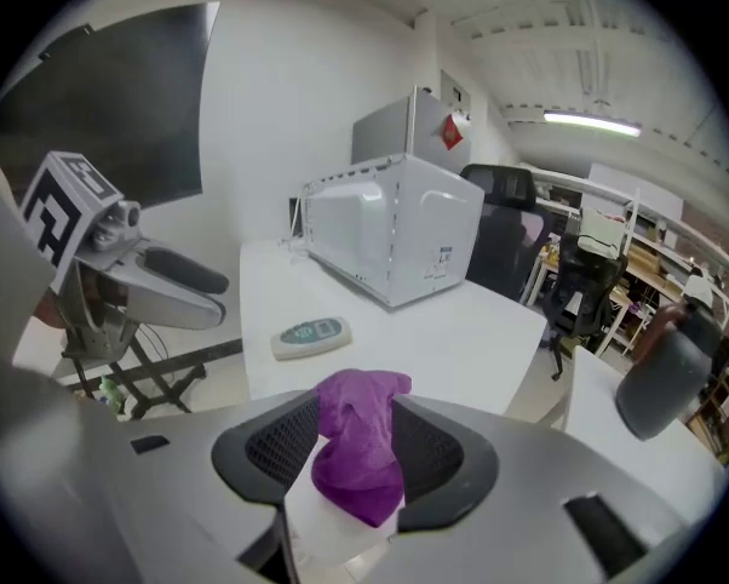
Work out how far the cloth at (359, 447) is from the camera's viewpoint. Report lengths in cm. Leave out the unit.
11.1

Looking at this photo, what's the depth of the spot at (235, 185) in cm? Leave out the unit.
77.1

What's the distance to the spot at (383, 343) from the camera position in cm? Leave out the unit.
26.8

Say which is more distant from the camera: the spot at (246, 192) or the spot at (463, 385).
spot at (246, 192)

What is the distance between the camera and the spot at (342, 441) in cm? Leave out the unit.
11.3

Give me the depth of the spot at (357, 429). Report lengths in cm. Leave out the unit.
11.8

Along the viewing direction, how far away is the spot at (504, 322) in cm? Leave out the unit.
32.8

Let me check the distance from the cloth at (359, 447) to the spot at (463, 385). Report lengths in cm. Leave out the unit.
15.7

